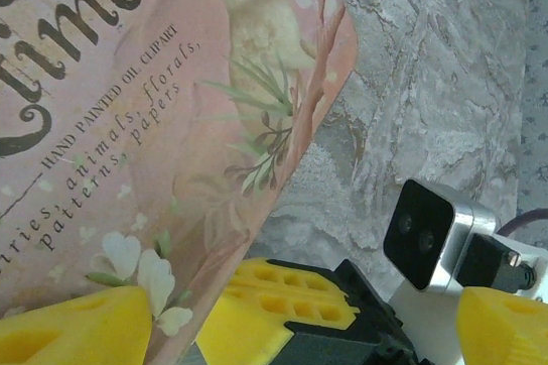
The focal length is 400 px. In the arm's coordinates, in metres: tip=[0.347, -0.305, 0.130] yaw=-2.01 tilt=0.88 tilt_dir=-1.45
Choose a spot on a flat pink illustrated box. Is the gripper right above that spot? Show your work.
Flat pink illustrated box: at (121, 119)
Spot straight below the gripper: (223, 279)
Gap right in the image ~ -0.029 m
Gap up in the image ~ 0.045 m
Image right, in the arm's axes = (cos(yaw), sin(yaw)) = (cos(-2.01), sin(-2.01)) = (-0.425, -0.905)
Image up, in the arm's axes = (-sin(yaw), cos(yaw)) = (0.905, -0.425)
Move = gap right * image right + gap up * image up = -0.029 * (-0.425, -0.905) + 0.045 * (0.905, -0.425) = (0.053, 0.007) m
Goal = tip + move = (0.347, -0.305) + (0.053, 0.007) = (0.400, -0.298) m
Distance to move = sqrt(0.053**2 + 0.007**2) = 0.053 m
Lined up (within 0.02 m)? 0.053 >= 0.02, so no
